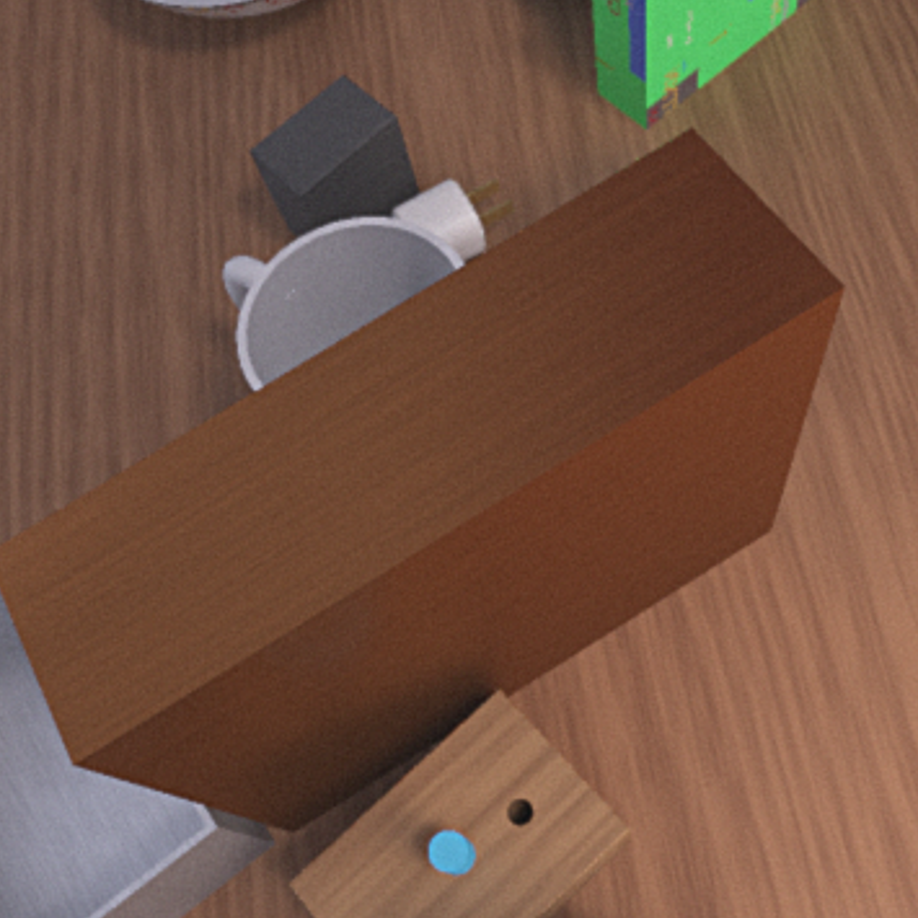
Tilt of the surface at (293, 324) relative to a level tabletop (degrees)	90
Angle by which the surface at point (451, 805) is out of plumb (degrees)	90
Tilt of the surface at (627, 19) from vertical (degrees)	0
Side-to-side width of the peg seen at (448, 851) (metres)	0.01
